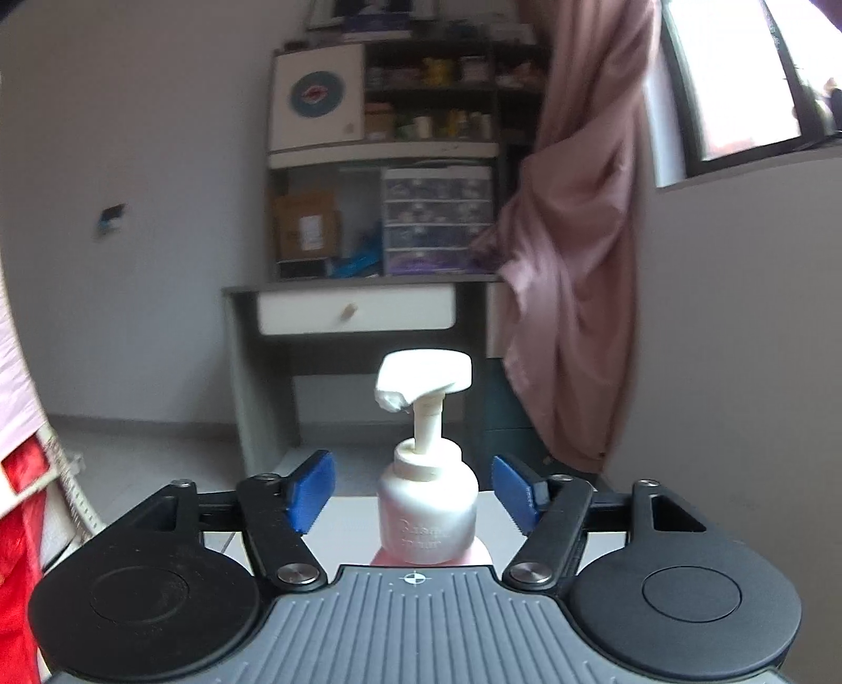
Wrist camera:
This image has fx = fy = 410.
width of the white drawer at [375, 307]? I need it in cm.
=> 12.2 centimeters
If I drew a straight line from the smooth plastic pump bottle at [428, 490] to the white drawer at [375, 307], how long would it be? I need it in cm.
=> 102.7 centimeters
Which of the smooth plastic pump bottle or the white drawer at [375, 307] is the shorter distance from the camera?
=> the smooth plastic pump bottle
